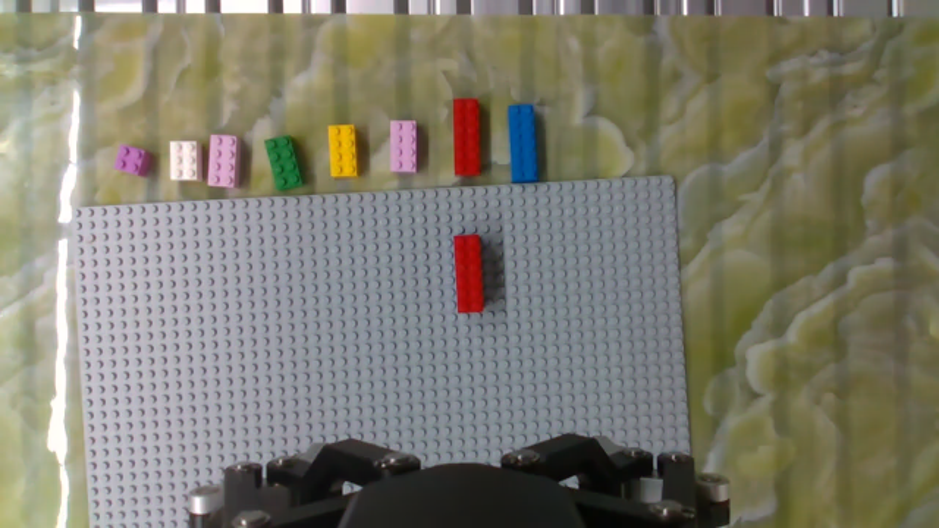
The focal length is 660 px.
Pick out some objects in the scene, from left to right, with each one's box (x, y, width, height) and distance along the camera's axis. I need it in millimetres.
1. gray lego baseplate: [73, 177, 617, 350]; 422 mm
2. purple lego brick: [114, 145, 39, 31]; 410 mm
3. white lego brick: [170, 141, 34, 41]; 412 mm
4. pink lego brick: [207, 135, 34, 53]; 412 mm
5. green lego brick: [264, 136, 40, 55]; 412 mm
6. yellow lego brick: [329, 125, 29, 52]; 413 mm
7. purple lego brick: [390, 120, 27, 53]; 415 mm
8. red lego brick: [453, 235, 31, 79]; 407 mm
9. red lego brick: [453, 98, 28, 78]; 415 mm
10. blue lego brick: [508, 104, 32, 79]; 419 mm

